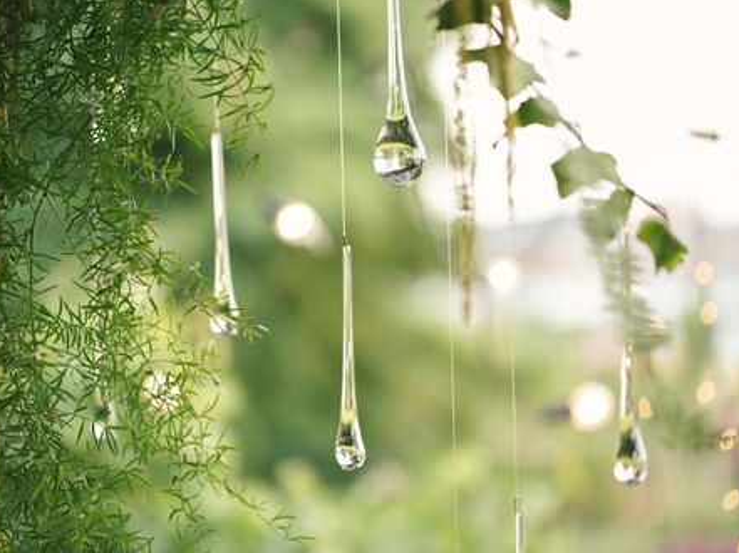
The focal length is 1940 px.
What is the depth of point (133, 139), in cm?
125.9
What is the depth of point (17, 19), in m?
1.26
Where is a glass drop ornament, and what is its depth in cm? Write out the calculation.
Pixel: (349, 386)
Edge pixels: (346, 242), (349, 470)
Span in the image = √((349 - 346)² + (470 - 242)²) = 228 px
True span ≈ 14.4 cm
Distance from the camera = focal length · true span / span in the image = 1940 · 14.4 / 228 = 122.5 cm
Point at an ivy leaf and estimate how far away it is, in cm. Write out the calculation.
Pixel: (496, 71)
Edge pixels: (463, 51), (540, 81)
Span in the image = √((540 - 463)² + (81 - 51)²) = 83 px
True span ≈ 5.2 cm
Distance from the camera = focal length · true span / span in the image = 1940 · 5.2 / 83 = 121.5 cm
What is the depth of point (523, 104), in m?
1.22
